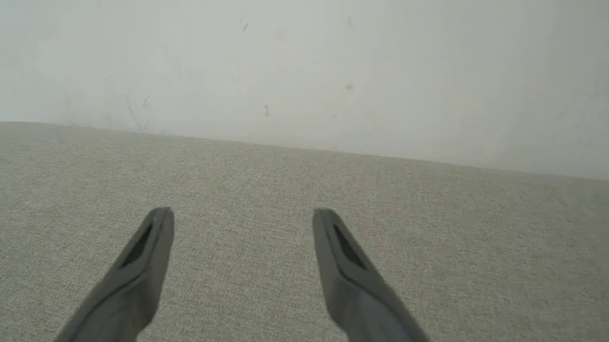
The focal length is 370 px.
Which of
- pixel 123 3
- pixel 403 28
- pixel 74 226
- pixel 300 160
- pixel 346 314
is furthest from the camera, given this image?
pixel 123 3

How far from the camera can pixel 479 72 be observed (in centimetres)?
49.4

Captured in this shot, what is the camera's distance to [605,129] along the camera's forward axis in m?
0.51

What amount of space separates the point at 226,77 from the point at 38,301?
41.4 centimetres

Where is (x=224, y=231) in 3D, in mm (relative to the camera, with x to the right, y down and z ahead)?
(-67, 51, 301)

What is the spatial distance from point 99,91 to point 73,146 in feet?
0.75

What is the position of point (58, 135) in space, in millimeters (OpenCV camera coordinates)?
(-349, -51, 473)

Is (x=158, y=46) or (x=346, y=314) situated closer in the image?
(x=346, y=314)

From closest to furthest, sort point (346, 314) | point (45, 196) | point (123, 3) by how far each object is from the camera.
point (346, 314), point (45, 196), point (123, 3)

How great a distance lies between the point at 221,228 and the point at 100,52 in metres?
0.46

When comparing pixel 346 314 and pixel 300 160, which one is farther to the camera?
pixel 300 160

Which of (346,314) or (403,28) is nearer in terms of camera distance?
(346,314)

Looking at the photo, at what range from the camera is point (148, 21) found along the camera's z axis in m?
0.53

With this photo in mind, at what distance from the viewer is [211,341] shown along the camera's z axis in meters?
0.22

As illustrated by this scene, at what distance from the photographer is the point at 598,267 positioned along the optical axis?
301 mm

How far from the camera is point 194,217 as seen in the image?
31.4 cm

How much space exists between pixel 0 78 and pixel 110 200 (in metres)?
0.58

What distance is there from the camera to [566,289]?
0.913 feet

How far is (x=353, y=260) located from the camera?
3.57 inches

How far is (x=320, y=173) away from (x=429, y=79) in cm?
22.1

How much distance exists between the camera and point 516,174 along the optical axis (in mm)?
418

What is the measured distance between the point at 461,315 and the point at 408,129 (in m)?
0.34

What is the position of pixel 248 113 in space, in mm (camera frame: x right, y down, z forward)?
(-90, -93, 589)
